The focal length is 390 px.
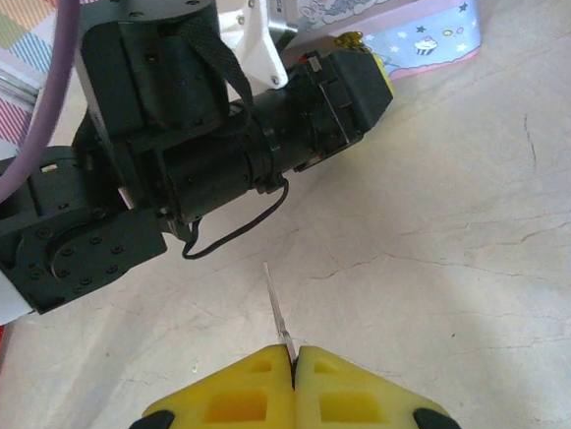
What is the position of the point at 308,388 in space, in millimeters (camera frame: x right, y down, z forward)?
(4, 32, 70)

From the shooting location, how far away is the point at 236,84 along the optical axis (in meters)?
0.190

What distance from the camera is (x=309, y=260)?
1.067ft

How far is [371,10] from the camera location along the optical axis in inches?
11.21

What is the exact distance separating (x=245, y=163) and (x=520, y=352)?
199 millimetres

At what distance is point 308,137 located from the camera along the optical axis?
10.04 inches

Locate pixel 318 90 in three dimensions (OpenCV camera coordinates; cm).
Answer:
(2.1, -7.8, 24.4)

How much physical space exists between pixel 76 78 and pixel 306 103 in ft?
2.084

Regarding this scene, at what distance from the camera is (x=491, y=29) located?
30.2cm

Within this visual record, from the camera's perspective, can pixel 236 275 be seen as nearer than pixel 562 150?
No

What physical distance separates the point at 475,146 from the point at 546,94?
2.18 inches

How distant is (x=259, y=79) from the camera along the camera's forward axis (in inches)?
10.89

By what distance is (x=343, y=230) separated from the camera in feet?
1.039

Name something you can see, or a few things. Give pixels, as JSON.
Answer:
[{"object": "key", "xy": [277, 314]}]

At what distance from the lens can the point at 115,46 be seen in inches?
6.37

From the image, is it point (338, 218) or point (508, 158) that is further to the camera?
point (338, 218)

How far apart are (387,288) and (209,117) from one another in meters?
0.177
